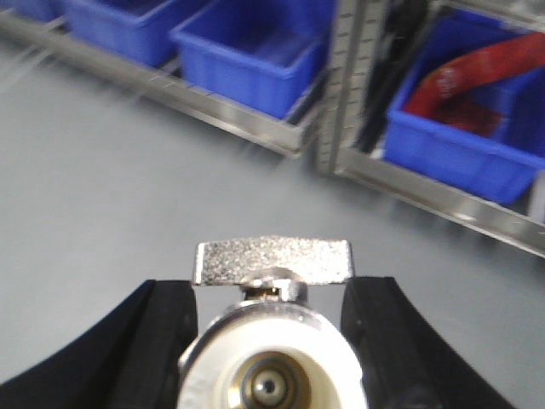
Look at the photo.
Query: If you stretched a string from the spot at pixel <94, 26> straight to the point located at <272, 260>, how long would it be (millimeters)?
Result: 1174 mm
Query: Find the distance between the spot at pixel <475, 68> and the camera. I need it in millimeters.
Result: 1225 mm
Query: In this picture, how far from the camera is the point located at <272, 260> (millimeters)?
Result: 229 mm
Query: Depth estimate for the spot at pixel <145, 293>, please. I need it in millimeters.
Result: 127 mm
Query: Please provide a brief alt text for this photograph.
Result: A gripper is positioned above a grey floor beside metal shelving that holds blue bins.
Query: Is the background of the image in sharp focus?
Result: No, the background is noticeably blurred.
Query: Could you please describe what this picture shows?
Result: The picture shows a rounded white object with a brass-coloured centre and a shiny metal plate between black gripper parts, with blue bins on metal shelving in the background, one of which contains something red.
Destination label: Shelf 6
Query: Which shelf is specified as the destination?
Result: Shelf 6
